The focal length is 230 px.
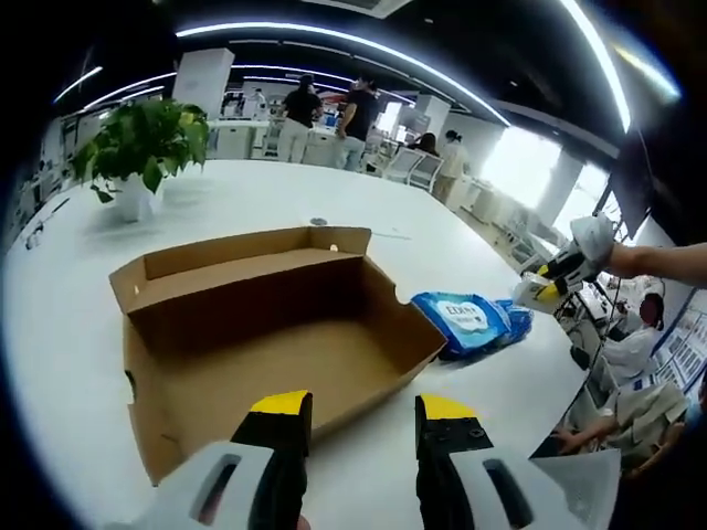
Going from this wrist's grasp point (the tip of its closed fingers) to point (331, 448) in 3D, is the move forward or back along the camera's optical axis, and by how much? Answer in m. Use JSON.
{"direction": "forward", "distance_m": 0.067}

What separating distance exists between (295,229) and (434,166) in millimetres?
2808

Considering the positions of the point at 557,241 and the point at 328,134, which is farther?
the point at 557,241

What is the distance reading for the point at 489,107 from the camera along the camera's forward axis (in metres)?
2.921

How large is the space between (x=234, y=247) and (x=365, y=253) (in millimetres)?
205

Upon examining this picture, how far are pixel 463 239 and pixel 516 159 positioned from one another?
422.6 centimetres

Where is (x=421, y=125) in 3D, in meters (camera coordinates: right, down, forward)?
(0.852, -2.400, 2.786)

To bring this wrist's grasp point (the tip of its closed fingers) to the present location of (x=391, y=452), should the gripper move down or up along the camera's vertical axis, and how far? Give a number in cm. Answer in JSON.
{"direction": "down", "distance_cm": 12.7}

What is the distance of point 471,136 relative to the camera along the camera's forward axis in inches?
155.48

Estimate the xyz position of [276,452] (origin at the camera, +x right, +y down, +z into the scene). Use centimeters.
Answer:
(-2.5, 4.8, 5.2)

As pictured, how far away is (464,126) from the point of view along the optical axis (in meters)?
4.033

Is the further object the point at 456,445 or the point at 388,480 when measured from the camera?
the point at 388,480

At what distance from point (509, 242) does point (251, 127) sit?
418.6 cm

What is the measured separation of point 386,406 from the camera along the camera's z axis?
0.245 meters

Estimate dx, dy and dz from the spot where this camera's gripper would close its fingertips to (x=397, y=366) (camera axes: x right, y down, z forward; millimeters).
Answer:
(44, 50, 157)

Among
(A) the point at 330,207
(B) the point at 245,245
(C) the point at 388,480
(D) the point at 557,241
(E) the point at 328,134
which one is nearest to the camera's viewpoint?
(C) the point at 388,480

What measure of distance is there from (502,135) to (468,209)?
6.284 feet

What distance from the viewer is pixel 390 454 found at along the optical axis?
20.0cm

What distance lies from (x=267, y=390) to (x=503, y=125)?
5434 mm

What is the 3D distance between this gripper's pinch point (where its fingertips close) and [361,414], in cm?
13.9

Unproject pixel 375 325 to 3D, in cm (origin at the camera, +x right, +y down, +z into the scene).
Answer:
(1.4, 5.1, 30.2)

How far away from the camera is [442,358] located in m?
0.322

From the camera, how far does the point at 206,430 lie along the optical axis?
155mm

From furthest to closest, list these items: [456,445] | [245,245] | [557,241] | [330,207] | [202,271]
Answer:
[557,241] > [330,207] > [245,245] > [202,271] > [456,445]

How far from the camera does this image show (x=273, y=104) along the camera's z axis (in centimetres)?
363.4

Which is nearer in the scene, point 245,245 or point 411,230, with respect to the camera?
point 245,245

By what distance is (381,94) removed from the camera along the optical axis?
2.292m
